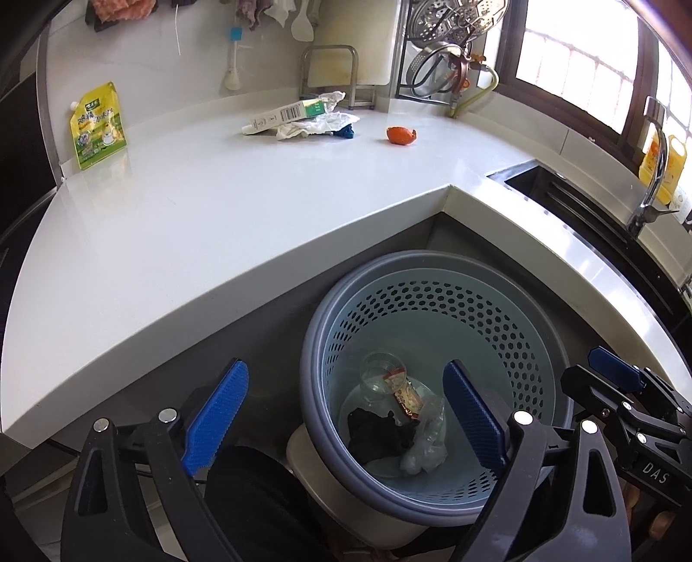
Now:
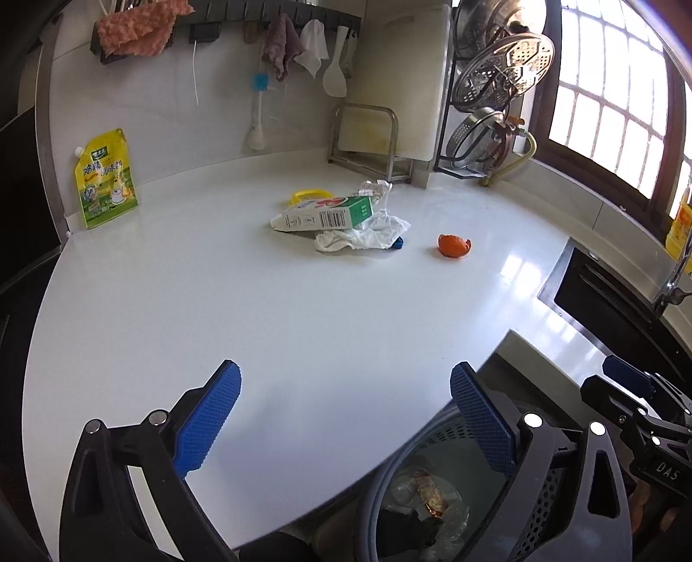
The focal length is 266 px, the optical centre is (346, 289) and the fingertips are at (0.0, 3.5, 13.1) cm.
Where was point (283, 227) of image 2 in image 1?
[252, 131]
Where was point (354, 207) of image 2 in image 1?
[309, 105]
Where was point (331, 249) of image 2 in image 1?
[289, 136]
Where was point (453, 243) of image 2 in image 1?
[399, 131]
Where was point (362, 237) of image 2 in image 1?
[315, 125]
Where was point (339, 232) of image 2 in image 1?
[296, 123]
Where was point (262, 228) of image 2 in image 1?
[235, 135]
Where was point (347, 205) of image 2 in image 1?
[302, 103]
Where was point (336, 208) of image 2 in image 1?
[293, 105]
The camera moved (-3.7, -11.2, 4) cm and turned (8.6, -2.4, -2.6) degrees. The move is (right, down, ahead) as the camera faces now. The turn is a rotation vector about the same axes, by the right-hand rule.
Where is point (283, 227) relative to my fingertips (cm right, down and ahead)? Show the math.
In image 1: (252, 131)
Lens distortion: too large to triangulate
Estimated depth ≈ 32.9 cm
Right of the camera ≈ -8.2 cm
Down from the camera ≈ -8.0 cm
From the fingertips = (right, down, depth) - fingertips = (-8.2, -8.0, 32.9) - (0.0, 3.5, 13.1) = (-8.2, -11.5, 19.8) cm
Between the fingers? no
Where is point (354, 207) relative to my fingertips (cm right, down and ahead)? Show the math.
In image 1: (309, 105)
Lens distortion: too large to triangulate
Estimated depth ≈ 28.0 cm
Right of the camera ≈ 0.9 cm
Down from the camera ≈ -9.0 cm
From the fingertips = (right, down, depth) - fingertips = (0.9, -9.0, 28.0) - (0.0, 3.5, 13.1) = (0.9, -12.5, 14.9) cm
Between the fingers? no
